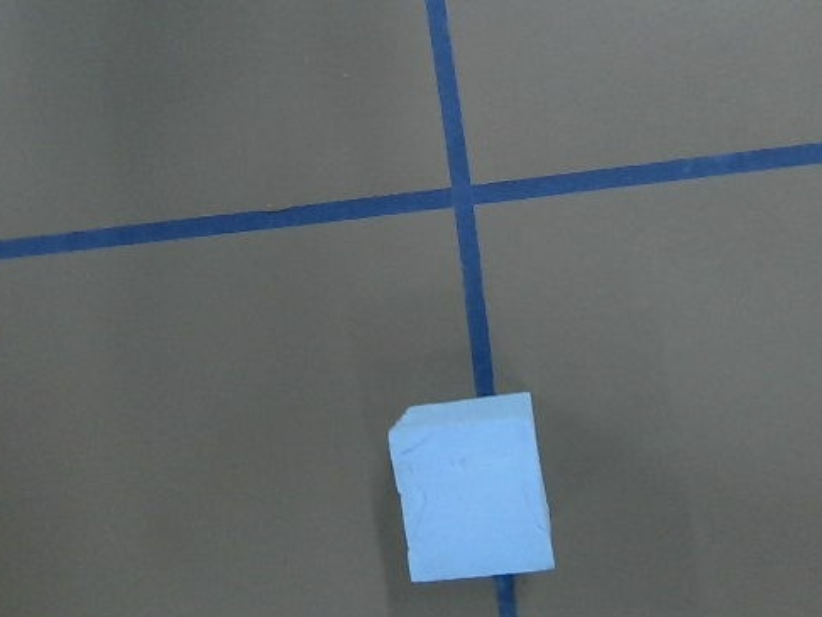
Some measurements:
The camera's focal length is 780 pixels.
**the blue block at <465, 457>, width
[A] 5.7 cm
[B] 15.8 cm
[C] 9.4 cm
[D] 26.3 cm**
A

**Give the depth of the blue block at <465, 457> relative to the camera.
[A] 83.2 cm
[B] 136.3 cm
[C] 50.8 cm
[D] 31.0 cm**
D

